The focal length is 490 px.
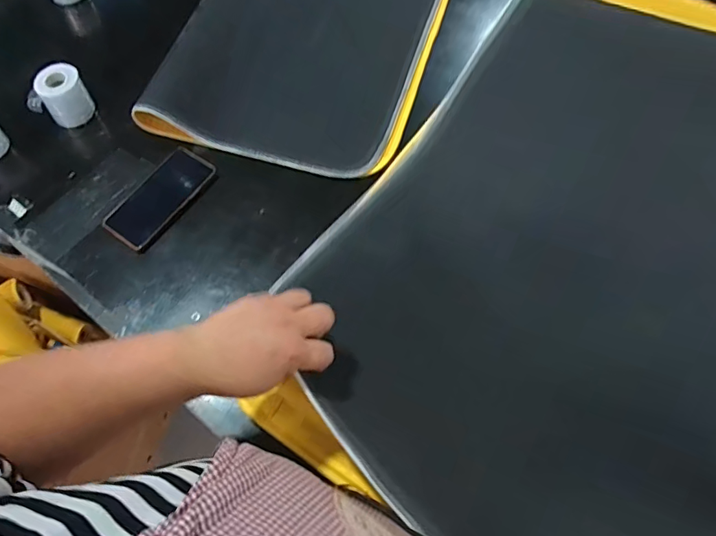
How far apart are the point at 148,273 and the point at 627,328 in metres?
0.553

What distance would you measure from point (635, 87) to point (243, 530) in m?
0.537

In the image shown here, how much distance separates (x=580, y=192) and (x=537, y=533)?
34.7cm

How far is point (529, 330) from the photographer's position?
0.563 metres

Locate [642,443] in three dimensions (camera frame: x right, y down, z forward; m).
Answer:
(0.257, 0.165, 0.495)

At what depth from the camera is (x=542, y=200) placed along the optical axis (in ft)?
1.882

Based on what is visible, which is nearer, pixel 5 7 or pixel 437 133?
pixel 437 133

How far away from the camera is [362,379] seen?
0.548 meters

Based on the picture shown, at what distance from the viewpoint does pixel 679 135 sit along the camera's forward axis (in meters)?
0.534

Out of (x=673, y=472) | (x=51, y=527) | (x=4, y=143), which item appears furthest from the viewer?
(x=4, y=143)

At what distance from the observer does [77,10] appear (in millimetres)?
877

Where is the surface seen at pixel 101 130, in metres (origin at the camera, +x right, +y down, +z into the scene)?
(-0.405, -0.216, 0.729)

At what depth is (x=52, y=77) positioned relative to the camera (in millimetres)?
684

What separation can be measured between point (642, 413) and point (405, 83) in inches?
21.75

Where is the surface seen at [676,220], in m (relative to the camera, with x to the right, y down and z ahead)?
(0.299, -0.042, 0.534)

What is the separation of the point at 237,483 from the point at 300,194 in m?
0.471

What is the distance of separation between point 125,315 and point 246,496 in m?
0.413

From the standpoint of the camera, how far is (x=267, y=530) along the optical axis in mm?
246

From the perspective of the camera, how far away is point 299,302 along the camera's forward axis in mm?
416

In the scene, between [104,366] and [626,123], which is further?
[626,123]

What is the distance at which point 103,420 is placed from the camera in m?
0.336

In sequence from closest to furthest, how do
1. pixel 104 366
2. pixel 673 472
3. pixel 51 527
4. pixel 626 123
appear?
pixel 51 527 → pixel 104 366 → pixel 673 472 → pixel 626 123

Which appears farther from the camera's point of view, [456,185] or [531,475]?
[456,185]
